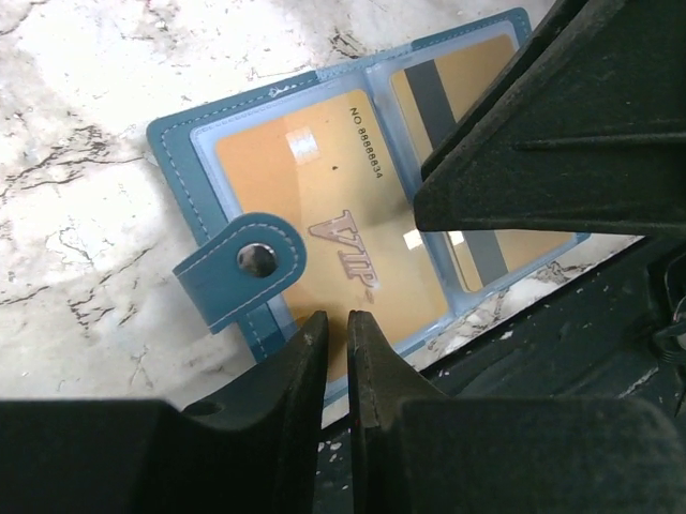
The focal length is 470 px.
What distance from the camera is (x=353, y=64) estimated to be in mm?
159

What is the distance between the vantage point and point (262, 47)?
15.3cm

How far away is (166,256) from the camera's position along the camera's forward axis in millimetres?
143

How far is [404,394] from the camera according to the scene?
0.080 m

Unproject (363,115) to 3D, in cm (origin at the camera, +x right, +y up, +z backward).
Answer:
(0.7, 4.7, -15.5)

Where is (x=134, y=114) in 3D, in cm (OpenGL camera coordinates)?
(-6.1, 4.2, -13.9)

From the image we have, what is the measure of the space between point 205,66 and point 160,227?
0.171 ft

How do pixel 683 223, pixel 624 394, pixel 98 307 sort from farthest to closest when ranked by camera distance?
pixel 624 394 > pixel 98 307 > pixel 683 223

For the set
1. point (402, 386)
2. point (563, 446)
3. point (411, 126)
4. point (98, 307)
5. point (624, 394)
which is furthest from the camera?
point (624, 394)

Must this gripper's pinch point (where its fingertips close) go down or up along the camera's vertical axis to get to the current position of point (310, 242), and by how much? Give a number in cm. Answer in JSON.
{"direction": "up", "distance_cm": 2.5}

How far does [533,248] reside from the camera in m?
0.191

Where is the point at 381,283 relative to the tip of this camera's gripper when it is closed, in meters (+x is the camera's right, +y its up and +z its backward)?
(0.015, 0.011, -0.011)

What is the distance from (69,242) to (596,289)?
21.9cm

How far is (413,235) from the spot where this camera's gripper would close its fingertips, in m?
0.041

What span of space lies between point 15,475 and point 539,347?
0.685 ft

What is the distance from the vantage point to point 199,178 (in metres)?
0.138

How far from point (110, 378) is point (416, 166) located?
118 mm

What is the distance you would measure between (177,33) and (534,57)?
10.8 centimetres

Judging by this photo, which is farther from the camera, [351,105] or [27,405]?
[351,105]

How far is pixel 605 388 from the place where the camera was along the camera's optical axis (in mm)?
221

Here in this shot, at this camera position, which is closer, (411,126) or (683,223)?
(683,223)

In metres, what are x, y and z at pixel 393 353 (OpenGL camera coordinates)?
(0.012, -0.022, -0.104)

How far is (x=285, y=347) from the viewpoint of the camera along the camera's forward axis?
0.109 metres

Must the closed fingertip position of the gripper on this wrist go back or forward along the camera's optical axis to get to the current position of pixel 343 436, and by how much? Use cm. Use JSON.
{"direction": "forward", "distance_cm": 1.9}

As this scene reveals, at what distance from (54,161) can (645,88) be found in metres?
0.154

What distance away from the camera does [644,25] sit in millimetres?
102

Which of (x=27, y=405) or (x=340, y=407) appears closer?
(x=27, y=405)
